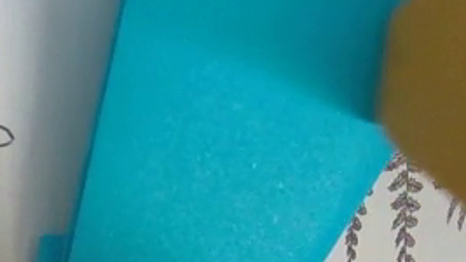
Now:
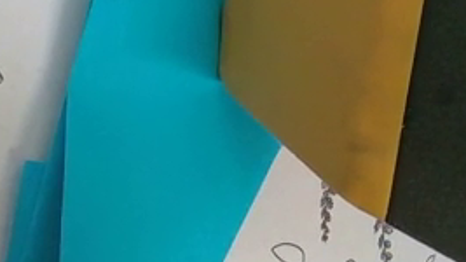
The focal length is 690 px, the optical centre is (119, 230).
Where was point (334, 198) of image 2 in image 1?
[358, 234]
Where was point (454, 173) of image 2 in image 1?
moved
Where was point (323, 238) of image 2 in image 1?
out of view
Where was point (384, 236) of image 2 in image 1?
out of view
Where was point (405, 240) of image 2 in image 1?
out of view
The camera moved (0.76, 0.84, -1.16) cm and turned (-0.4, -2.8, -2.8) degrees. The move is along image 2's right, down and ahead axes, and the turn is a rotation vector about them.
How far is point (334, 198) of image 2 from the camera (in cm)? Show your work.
In image 1: (358, 234)
Lens distortion: small
Without the rotation = (358, 234) rotated by (0.4, 2.8, 2.8) degrees = (396, 242)
Parallax in x = 396 - 334 = 62 px
Pixels from centre = 396 - 119 = 277 px
Depth = (focal length × move right - pixels from centre × move ahead) / parallax = (690 × 0.76 - 277 × (-1.16)) / 62 = (524.4 - (-321.32)) / 62 = 845.72 / 62 = 13.6 cm
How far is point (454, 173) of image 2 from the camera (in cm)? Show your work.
In image 1: it moved, so can't triangulate
Depth by eye ≈ 7.8 cm
